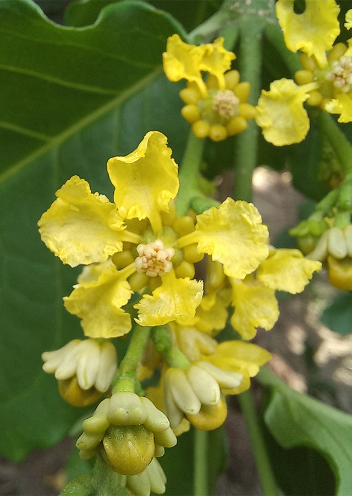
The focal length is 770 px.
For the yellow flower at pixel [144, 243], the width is 20 millimeters.
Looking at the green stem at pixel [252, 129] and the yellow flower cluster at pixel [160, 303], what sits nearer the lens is the yellow flower cluster.
